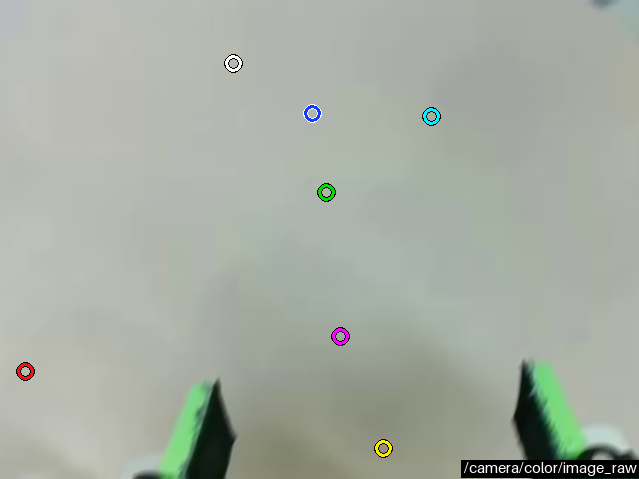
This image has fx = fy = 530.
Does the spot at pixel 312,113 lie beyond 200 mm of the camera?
Yes
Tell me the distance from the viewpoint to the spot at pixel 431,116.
~261 mm
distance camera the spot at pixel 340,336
~244 mm
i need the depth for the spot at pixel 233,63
~260 mm
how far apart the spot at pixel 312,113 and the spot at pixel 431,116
~60 mm
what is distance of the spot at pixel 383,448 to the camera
~238 mm
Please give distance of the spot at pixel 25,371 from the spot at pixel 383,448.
~180 mm
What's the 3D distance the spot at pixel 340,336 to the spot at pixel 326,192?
~68 mm
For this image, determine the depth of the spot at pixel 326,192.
~253 mm
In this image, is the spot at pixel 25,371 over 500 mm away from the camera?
No
